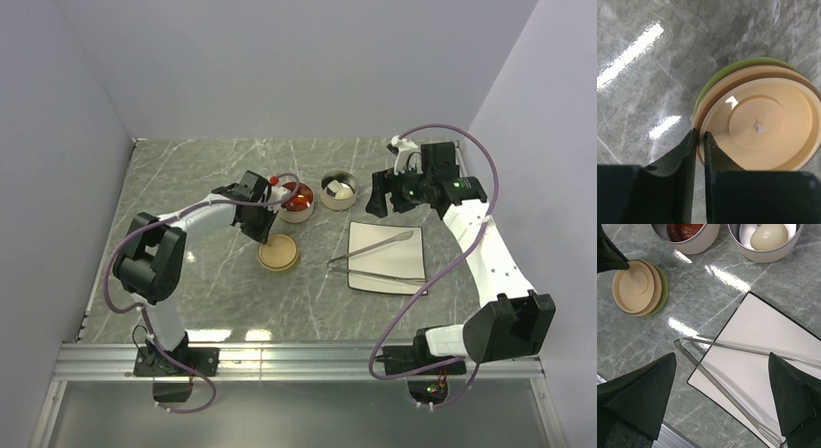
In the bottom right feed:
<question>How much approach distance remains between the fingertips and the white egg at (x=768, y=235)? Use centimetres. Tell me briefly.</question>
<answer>Looks like 22.4 centimetres.</answer>
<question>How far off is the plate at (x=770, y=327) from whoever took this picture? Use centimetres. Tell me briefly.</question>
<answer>32.5 centimetres or so.</answer>
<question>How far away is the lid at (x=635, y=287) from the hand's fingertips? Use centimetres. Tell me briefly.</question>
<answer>31.2 centimetres away.</answer>
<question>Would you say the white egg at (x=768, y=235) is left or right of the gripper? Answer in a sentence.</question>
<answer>That's right.</answer>
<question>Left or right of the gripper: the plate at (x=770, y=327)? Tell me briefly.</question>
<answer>Confirmed: right.</answer>
